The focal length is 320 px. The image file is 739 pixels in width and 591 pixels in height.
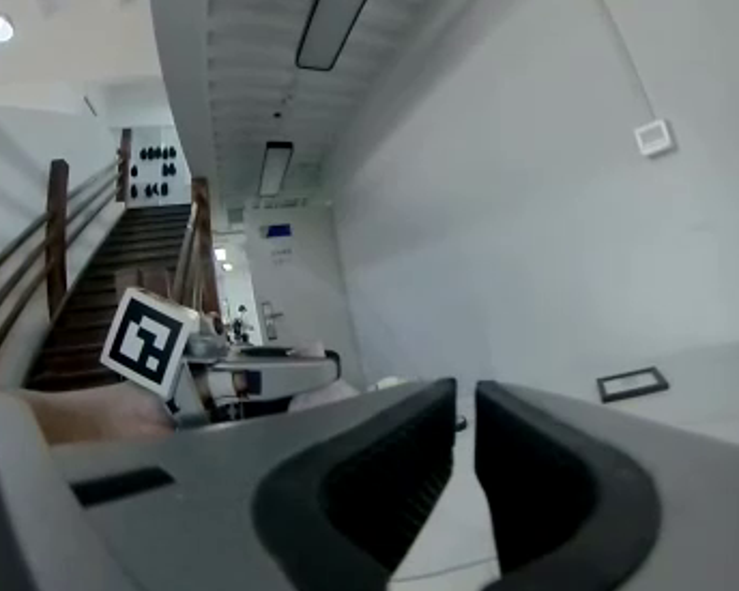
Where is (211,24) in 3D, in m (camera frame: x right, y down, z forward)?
(-0.953, -1.337, 1.369)

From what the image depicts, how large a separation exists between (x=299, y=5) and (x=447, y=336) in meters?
1.94

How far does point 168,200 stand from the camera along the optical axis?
5713 millimetres

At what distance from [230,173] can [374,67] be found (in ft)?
7.09

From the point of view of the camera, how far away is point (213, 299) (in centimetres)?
288.6

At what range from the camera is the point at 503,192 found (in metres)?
1.14

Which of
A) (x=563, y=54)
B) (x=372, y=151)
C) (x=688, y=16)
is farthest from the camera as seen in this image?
(x=372, y=151)

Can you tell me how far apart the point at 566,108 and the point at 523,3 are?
19.59 inches

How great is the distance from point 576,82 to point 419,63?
3.410ft

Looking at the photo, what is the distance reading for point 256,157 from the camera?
3.15m

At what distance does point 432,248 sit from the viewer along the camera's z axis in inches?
67.25

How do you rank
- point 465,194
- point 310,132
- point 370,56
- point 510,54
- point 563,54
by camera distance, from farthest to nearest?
point 310,132 → point 370,56 → point 465,194 → point 510,54 → point 563,54

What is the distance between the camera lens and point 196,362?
28.3 cm

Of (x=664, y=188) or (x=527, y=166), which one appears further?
(x=527, y=166)

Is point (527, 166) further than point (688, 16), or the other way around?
point (527, 166)

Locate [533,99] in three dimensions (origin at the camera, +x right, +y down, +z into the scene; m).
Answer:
(0.550, -0.680, 0.890)

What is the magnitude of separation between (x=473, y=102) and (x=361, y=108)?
4.425 ft

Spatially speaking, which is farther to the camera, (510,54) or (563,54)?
(510,54)

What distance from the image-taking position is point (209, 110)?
6.573ft

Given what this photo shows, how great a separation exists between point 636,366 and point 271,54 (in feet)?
7.89

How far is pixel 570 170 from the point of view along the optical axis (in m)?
0.84

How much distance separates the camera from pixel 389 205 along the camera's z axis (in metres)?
2.08

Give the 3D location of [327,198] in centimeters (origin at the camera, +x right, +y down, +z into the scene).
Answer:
(-46.5, -98.7, 337.7)
